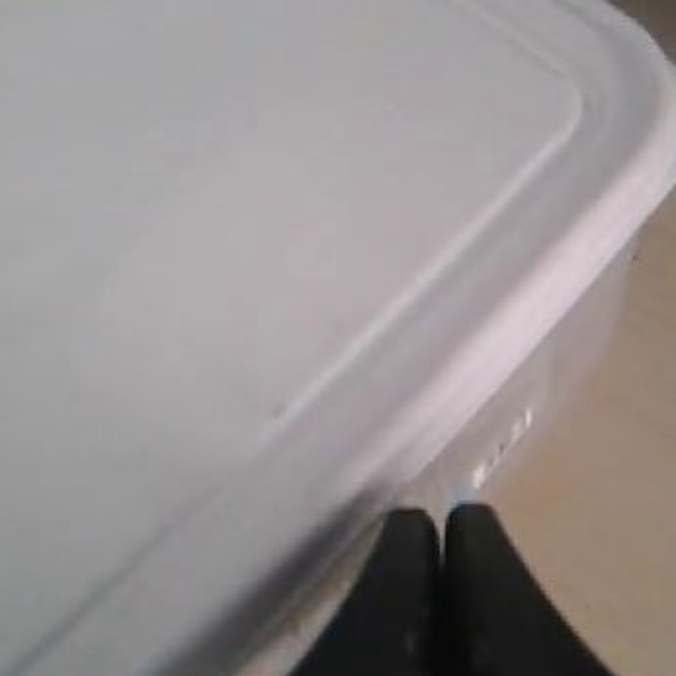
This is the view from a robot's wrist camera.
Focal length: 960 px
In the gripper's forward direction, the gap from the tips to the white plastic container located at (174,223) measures 4.1 centimetres.
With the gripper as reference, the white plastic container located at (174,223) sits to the left.
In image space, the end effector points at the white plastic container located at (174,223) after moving up.
